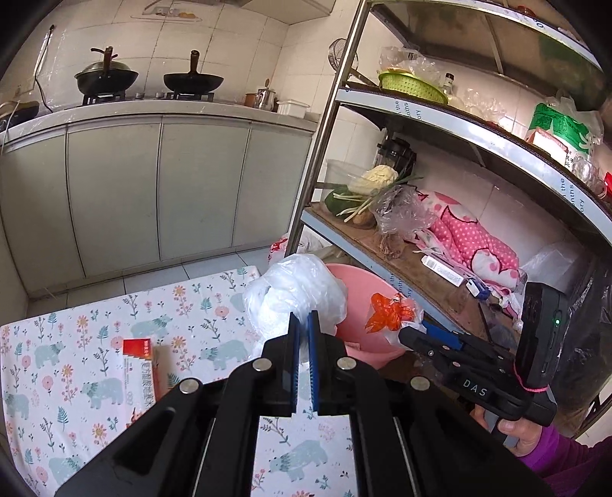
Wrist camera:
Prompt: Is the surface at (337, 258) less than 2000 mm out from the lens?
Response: Yes

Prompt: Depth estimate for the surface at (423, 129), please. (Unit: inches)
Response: I'd say 28.2 in.

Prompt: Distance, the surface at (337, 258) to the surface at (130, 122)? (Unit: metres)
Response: The distance is about 0.914 m.

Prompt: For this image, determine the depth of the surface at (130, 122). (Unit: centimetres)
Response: 55.9 cm from the camera.

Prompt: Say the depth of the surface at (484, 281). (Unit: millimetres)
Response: Around 574 mm.

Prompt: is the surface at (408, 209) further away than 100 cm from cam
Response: No

